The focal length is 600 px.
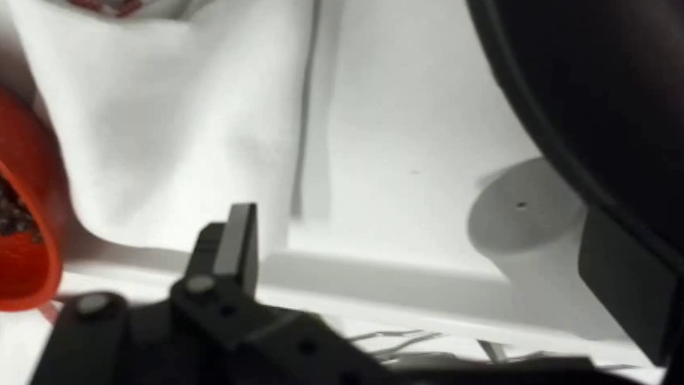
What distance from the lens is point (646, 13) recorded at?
187 millimetres

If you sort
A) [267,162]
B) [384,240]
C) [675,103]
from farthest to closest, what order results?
[384,240], [267,162], [675,103]

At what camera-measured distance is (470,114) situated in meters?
0.231

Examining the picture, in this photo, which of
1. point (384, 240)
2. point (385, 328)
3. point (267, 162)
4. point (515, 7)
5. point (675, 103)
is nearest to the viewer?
point (515, 7)

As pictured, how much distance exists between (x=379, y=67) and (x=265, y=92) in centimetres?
4.5

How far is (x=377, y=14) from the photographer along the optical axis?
21.4 cm

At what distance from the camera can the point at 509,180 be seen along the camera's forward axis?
0.222m

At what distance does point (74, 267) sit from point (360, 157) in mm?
187

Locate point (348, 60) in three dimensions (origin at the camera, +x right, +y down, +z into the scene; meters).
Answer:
(0.002, -0.051, 0.230)

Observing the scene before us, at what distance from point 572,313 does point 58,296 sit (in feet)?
1.035

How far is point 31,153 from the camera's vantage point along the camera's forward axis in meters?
0.270

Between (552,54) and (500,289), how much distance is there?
125 mm

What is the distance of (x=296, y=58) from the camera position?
225 mm

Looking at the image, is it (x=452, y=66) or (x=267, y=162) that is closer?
(x=452, y=66)

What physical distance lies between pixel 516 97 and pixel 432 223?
118 millimetres

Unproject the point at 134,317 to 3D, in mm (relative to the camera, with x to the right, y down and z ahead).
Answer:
(-38, 23, 108)

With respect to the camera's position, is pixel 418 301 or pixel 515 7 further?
pixel 418 301

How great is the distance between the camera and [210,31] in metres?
0.211

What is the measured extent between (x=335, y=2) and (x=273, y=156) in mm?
70

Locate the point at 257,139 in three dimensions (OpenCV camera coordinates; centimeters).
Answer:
(-3.5, -2.2, 24.3)

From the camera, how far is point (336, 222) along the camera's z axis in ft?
0.944

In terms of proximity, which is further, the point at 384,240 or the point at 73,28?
the point at 384,240

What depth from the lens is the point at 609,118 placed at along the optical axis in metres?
0.188
